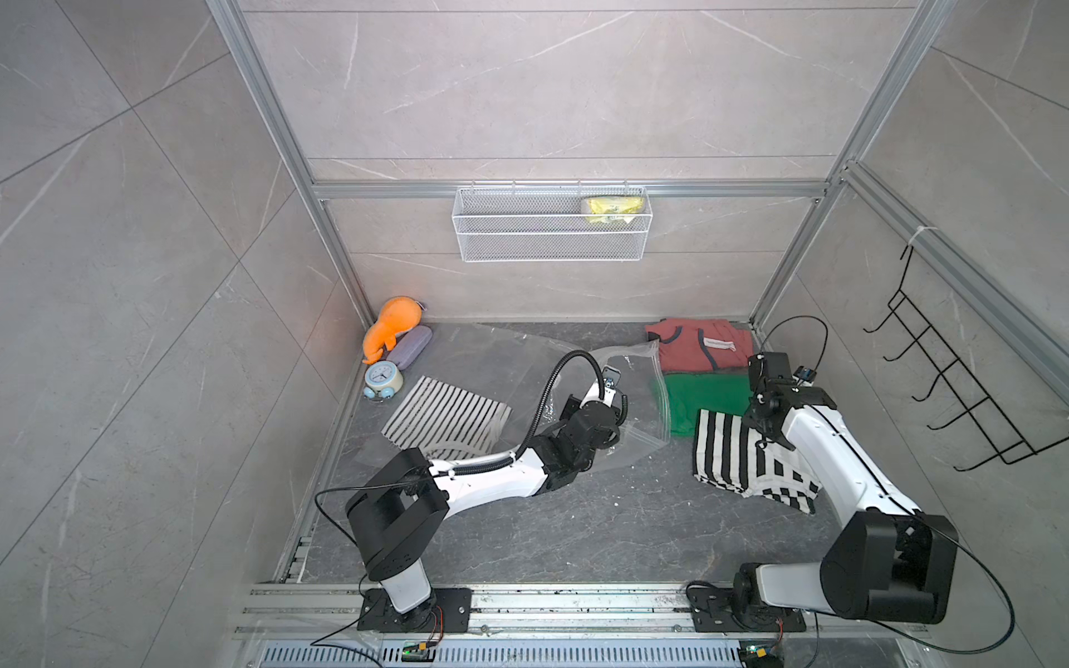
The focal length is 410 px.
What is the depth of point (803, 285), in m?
1.082
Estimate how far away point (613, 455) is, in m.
0.795
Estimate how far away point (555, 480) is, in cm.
60.9
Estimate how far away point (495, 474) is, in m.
0.533
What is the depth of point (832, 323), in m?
0.979
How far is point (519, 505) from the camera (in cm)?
87.8
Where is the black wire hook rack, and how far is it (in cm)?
(972, 399), 65.9 cm
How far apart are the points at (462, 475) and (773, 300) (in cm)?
107.8
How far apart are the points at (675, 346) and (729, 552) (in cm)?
53.5
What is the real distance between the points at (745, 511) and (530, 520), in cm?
46.3
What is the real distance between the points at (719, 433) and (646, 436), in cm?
22.3
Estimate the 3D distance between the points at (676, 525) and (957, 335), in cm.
59.5
